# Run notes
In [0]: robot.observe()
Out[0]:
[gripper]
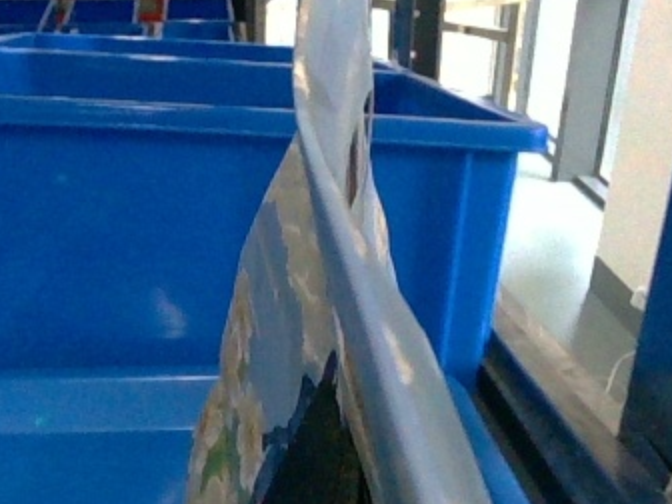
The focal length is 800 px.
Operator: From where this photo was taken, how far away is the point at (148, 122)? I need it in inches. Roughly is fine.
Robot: 16
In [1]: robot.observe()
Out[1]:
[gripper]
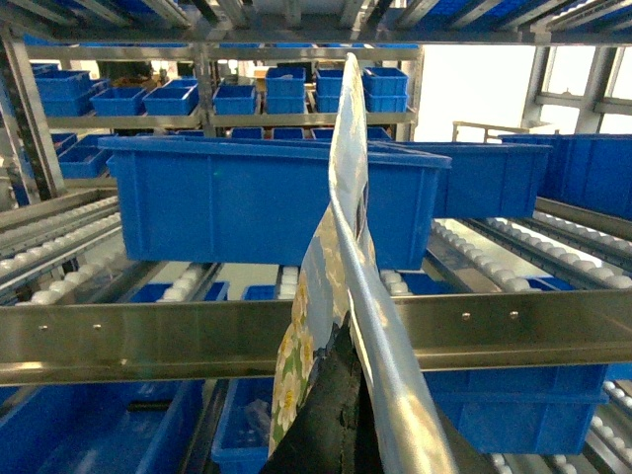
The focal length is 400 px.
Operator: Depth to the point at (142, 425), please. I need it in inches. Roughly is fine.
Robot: 40
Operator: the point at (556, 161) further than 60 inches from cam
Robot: No
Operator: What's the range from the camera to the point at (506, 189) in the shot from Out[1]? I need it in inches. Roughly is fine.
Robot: 34
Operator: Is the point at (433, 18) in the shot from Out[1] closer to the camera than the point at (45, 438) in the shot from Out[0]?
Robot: No
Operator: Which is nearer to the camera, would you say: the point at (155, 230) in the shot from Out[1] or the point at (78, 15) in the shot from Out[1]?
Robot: point at (155, 230) in the shot from Out[1]
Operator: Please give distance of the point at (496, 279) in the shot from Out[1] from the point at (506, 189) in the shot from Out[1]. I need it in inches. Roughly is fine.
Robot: 14
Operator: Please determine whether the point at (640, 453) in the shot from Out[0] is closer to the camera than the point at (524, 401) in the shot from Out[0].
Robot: Yes
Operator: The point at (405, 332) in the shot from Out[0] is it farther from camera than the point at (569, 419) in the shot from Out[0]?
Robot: No
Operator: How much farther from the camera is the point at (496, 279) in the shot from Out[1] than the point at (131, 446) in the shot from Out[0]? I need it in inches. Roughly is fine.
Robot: 6
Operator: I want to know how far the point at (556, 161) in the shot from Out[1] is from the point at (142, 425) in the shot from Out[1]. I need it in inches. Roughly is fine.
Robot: 50
